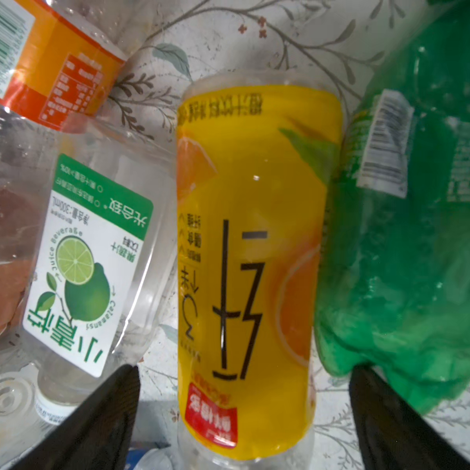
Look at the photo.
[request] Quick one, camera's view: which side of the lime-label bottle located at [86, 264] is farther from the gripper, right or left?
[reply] left
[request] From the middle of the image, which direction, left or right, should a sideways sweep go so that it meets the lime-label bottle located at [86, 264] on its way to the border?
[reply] left
